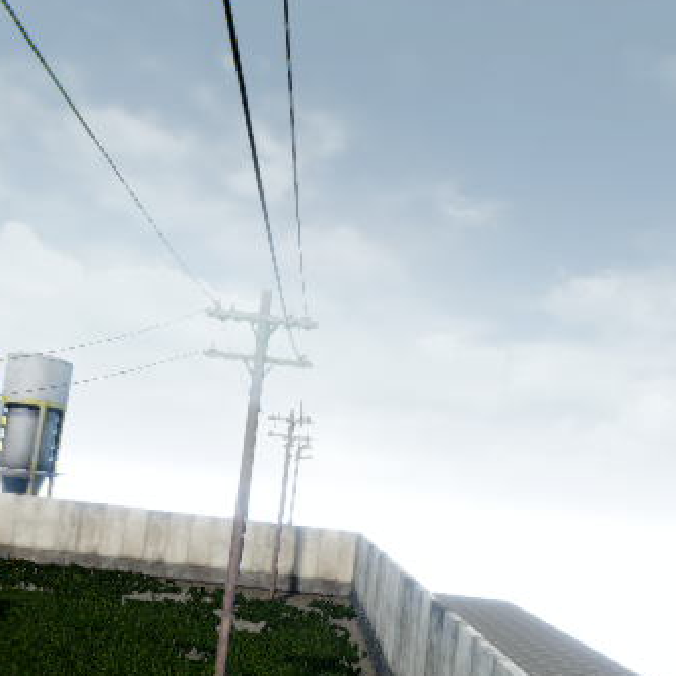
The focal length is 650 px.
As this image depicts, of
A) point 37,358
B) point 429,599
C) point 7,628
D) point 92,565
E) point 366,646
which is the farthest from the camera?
point 37,358

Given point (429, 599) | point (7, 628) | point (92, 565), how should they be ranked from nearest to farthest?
point (429, 599) → point (7, 628) → point (92, 565)

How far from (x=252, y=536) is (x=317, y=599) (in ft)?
16.7

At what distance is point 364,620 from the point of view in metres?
25.8

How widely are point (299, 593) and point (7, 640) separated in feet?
63.2

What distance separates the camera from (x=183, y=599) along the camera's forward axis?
28.9 metres

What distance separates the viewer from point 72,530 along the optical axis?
3514 cm

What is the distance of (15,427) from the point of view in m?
42.5

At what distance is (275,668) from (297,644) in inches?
165

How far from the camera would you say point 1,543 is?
114 feet

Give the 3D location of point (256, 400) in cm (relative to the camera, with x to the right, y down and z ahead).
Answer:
(-169, 144, 1344)

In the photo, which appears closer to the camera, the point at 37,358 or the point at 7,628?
the point at 7,628

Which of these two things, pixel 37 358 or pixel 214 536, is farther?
pixel 37 358

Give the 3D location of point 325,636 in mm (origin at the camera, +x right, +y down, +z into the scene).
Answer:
(-472, 11633, 23531)

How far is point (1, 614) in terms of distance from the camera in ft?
72.0

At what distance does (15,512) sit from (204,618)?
16.4m

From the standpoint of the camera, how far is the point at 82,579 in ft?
97.7

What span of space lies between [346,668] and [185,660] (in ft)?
17.1

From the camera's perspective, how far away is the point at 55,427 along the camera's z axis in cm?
4426

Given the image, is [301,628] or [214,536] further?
[214,536]

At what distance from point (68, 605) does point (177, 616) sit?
4.31 m

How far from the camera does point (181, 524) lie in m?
35.5

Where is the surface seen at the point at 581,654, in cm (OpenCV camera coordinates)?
(1080, 1420, 2704)
